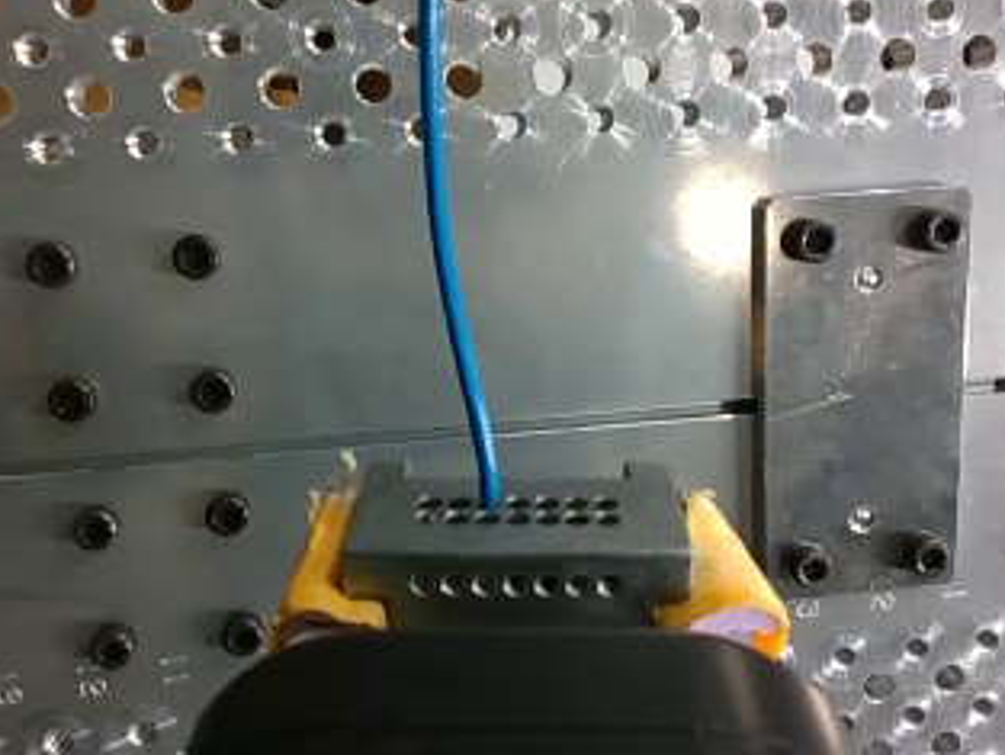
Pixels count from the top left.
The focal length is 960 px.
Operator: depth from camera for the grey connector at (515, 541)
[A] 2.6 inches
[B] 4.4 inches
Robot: B
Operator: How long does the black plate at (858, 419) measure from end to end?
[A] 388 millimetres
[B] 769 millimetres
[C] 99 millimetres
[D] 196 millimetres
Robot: C
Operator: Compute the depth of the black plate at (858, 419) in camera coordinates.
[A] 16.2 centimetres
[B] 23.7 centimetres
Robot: B
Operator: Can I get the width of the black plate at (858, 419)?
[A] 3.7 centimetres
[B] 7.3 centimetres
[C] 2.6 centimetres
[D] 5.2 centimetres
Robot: D
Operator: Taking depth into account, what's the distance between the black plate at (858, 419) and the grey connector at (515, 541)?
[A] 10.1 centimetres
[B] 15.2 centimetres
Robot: B
